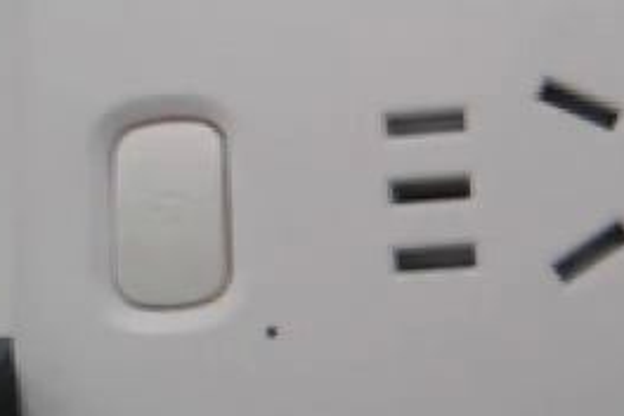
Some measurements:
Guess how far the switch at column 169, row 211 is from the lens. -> The camera is 10.6 centimetres from the switch at column 169, row 211.
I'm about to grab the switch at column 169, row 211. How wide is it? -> 1.1 centimetres wide.
